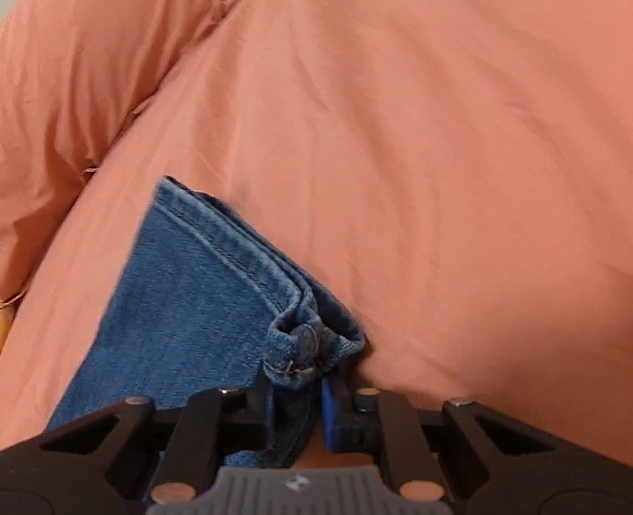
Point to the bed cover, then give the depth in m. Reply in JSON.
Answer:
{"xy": [529, 172], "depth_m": 0.146}

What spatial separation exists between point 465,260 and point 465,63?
0.352 ft

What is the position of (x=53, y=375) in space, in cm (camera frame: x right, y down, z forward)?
(-26.2, 11.5, 34.9)

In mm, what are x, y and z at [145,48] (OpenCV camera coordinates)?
(-229, -283, 486)

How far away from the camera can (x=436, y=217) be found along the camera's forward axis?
6.46 inches

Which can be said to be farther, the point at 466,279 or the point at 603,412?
the point at 466,279

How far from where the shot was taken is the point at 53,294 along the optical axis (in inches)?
17.11

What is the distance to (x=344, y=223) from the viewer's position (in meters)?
0.192

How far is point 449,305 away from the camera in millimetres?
147

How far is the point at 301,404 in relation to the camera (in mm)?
131

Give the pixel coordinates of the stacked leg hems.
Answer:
(213, 258)

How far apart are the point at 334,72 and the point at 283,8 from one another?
16.1cm

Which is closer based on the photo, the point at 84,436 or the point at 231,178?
the point at 84,436

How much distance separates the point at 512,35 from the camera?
175 millimetres

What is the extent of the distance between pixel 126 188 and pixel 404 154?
31.7 centimetres

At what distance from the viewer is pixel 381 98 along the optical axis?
0.212 metres

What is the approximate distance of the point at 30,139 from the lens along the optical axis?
47.5 cm

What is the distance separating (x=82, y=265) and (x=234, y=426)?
38.6 centimetres

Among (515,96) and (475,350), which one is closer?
(475,350)
